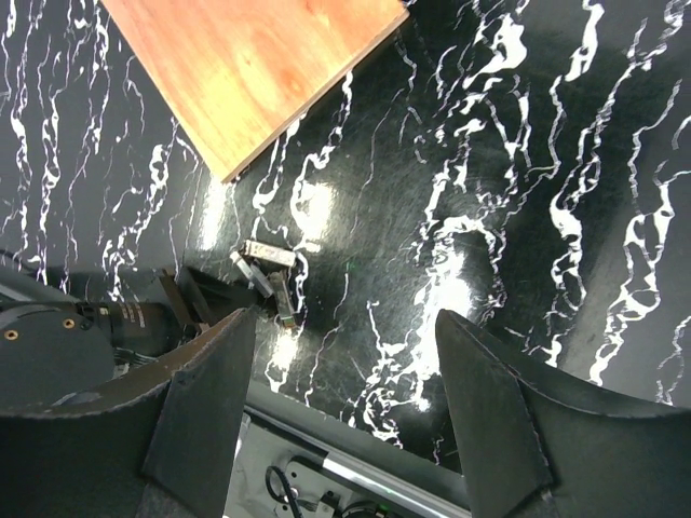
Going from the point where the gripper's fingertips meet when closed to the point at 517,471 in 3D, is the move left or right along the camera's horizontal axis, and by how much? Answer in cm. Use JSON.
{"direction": "right", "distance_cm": 3.3}

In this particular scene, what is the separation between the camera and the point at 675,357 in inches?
12.04

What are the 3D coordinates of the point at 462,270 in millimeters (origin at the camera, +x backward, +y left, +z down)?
(-350, -93, 5)

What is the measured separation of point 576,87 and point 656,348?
201 millimetres

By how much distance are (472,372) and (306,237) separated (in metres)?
0.301

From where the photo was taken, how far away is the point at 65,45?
0.465 m

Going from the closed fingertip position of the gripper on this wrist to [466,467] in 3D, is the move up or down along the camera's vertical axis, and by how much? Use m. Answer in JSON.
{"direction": "down", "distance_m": 0.035}

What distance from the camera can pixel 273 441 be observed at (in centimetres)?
42.9

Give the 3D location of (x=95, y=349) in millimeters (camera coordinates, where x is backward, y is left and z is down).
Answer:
(-214, 130, 44)

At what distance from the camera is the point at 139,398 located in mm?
73

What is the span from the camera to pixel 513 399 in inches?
3.14

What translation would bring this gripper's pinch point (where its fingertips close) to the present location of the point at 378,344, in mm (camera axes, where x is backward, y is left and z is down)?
(-232, -28, 54)

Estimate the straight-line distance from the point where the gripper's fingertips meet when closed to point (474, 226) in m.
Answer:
0.225

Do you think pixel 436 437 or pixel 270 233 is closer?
pixel 436 437

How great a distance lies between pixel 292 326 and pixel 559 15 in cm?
33.4

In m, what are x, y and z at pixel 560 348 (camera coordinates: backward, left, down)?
(-0.331, -0.166, 0.066)

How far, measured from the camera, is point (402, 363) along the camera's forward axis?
1.232 ft

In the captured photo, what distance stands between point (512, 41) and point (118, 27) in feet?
1.293

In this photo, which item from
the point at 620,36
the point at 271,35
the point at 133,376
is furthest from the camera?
the point at 271,35

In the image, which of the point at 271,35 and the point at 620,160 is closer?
the point at 620,160

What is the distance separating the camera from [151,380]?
8.4cm

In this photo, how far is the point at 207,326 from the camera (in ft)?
0.996

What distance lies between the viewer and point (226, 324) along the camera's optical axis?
0.412 ft

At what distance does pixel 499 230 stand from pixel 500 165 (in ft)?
0.167

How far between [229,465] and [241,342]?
0.114ft

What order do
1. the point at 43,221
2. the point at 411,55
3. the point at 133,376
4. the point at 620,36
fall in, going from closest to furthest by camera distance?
the point at 133,376, the point at 620,36, the point at 411,55, the point at 43,221

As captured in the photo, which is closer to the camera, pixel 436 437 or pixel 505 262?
pixel 505 262
